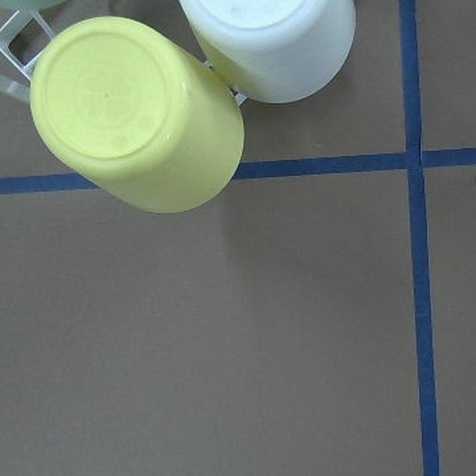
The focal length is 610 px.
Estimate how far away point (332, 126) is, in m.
0.368
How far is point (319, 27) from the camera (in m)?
0.227
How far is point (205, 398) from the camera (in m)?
0.378
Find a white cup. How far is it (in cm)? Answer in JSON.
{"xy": [270, 15], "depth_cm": 21.5}
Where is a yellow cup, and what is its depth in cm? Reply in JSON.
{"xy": [126, 107], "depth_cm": 21.5}
